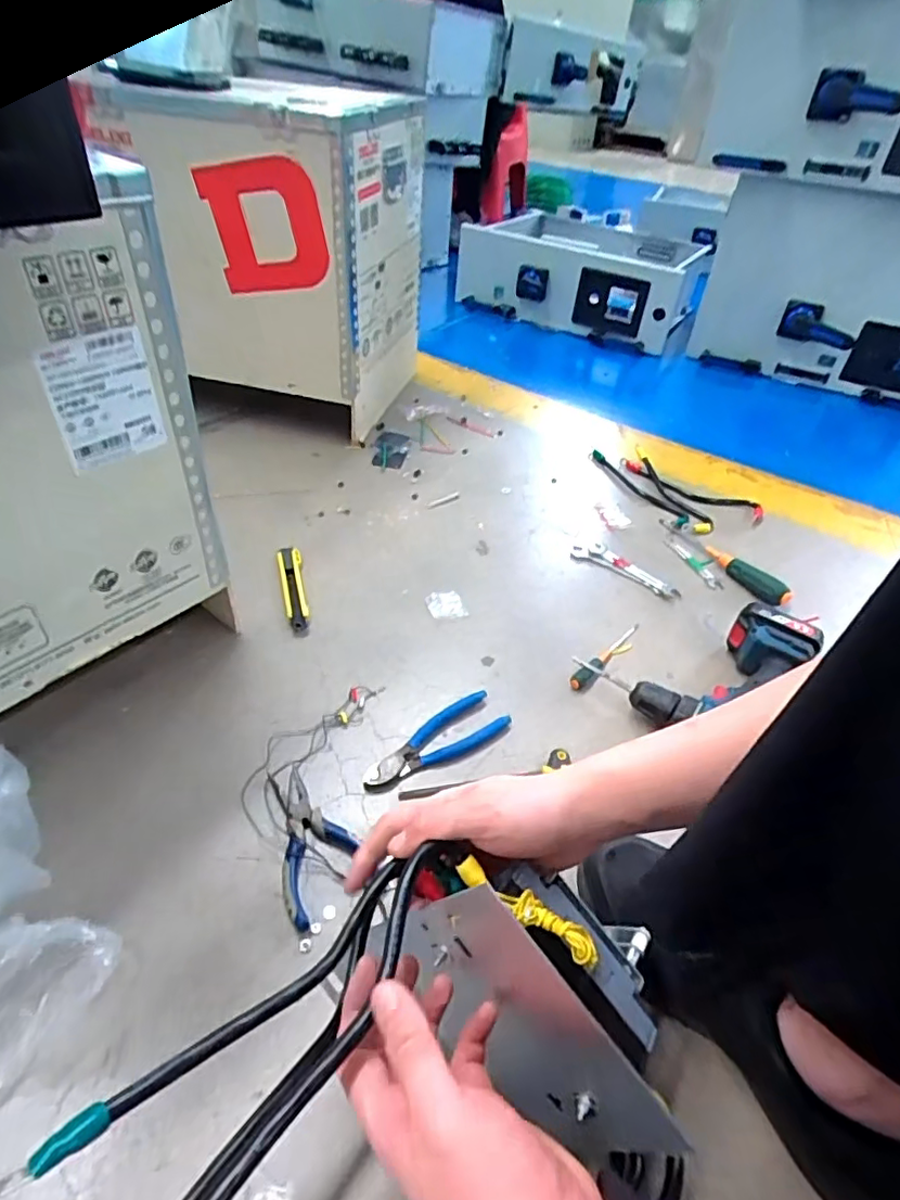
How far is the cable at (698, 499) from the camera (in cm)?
105.5
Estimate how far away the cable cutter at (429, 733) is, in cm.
64.8
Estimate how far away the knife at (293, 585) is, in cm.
80.3
